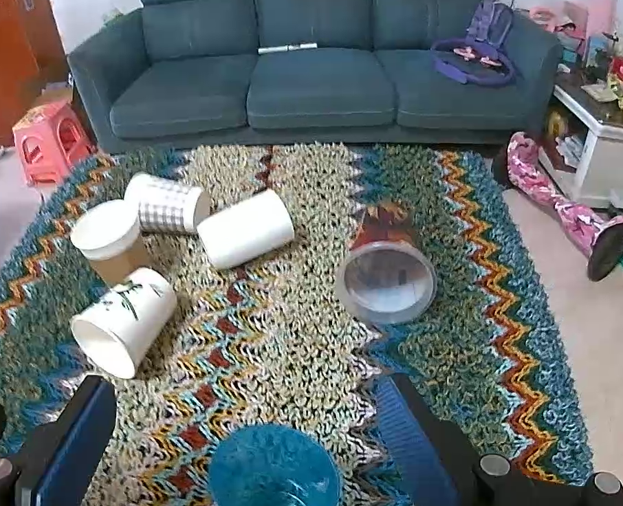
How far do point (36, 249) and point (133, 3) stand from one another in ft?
6.988

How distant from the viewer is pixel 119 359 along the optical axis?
0.350 metres

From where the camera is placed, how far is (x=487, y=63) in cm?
161.0

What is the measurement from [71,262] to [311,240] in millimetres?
293

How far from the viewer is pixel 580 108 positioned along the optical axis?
136.3cm

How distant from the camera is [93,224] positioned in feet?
1.264

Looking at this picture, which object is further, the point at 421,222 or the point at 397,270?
the point at 421,222

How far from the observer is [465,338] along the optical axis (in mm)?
378

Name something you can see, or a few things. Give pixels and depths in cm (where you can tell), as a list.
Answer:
- checked cup (168, 203): 45.1 cm
- plain white cup (247, 231): 42.5 cm
- blue translucent cup (274, 487)
- brown paper cup (111, 241): 36.6 cm

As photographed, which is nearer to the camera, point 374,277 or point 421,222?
point 374,277

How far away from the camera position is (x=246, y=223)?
426 mm

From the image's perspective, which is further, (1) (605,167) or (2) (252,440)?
(1) (605,167)

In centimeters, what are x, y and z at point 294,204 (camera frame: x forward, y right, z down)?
(52.9, -2.0, -6.0)

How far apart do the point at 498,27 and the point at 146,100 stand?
5.298 ft

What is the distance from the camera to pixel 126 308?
0.329 meters

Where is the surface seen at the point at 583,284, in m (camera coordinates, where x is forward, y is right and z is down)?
(1.279, 0.971, 0.101)

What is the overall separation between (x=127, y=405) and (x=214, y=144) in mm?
1447

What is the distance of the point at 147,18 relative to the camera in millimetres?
1815
